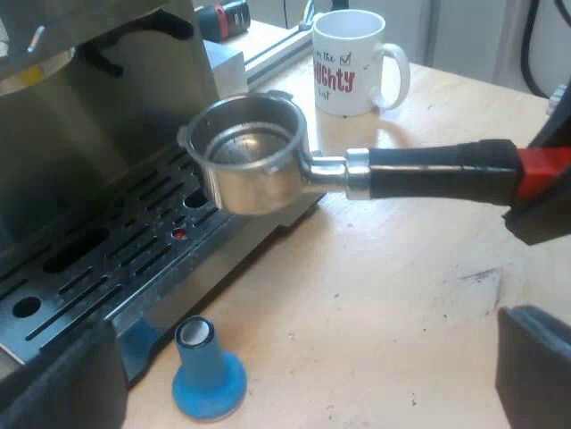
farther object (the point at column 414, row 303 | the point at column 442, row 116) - The point at column 442, row 116.
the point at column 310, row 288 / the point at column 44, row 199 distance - 8.6 inches.
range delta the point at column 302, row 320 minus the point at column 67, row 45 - 5.8 inches.
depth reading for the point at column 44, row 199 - 16.5 inches.
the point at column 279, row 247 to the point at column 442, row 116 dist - 10.9 inches.
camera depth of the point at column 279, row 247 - 18.9 inches.
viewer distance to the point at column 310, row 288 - 17.4 inches.
